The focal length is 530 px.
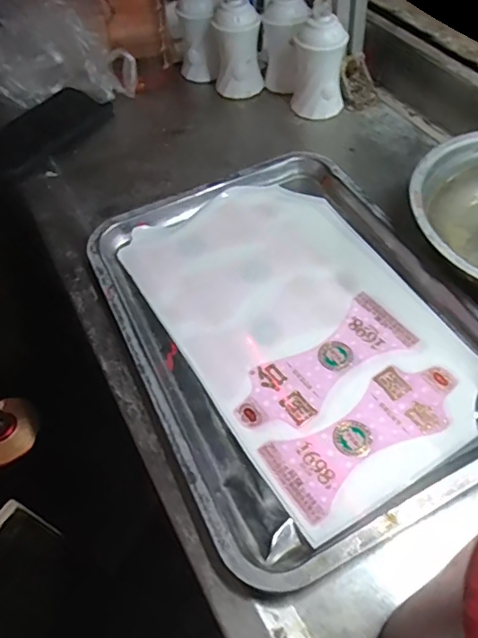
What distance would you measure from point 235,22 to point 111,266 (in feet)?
1.06

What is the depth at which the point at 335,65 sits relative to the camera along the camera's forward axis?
0.57m

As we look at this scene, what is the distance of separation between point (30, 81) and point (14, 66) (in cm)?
2.2

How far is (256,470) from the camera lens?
0.37m

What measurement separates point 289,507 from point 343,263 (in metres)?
0.21

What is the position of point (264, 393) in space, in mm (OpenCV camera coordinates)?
(19, 55, 403)

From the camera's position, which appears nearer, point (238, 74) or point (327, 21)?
point (327, 21)

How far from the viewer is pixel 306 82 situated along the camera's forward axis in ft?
1.90

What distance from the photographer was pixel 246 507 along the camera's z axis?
35.1 cm

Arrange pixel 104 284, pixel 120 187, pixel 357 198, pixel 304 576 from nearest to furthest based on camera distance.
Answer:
pixel 304 576, pixel 104 284, pixel 357 198, pixel 120 187

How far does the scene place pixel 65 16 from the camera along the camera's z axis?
0.57 metres

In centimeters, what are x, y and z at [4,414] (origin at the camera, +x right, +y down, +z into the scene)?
(-26.5, 10.6, 60.9)

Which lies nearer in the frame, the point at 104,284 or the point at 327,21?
the point at 104,284

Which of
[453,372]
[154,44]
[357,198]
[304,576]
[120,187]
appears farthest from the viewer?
[154,44]

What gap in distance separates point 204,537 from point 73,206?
1.151ft

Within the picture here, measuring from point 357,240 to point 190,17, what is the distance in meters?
0.36

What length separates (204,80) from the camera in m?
0.67

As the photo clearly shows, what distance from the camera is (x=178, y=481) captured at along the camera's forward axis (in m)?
0.36

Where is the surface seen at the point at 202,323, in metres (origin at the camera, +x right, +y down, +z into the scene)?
(-0.030, 0.003, 0.437)

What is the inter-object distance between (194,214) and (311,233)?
0.373 ft

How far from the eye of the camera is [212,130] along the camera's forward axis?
0.60 m

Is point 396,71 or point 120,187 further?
point 396,71

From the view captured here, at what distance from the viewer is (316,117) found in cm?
60.3
